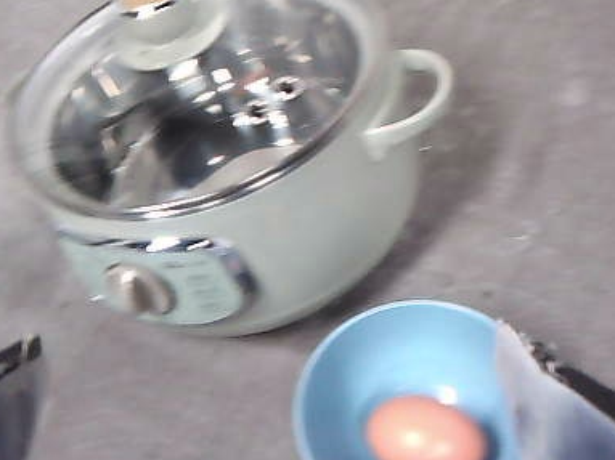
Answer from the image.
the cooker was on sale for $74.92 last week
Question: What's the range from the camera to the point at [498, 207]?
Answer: 48.9 centimeters.

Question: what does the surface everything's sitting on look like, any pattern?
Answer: mottled grey, no clear pattern

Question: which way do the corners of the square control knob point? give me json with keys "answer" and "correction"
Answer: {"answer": null, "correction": "the knob is round, not square, so it has no corners"}

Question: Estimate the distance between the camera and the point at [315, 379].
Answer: Somewhere near 37.8 centimeters.

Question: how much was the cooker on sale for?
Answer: it was on sale for $74.92.

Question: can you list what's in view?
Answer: pale green pot with a clear lid, blue bowl, brown egg, parts of a gripper

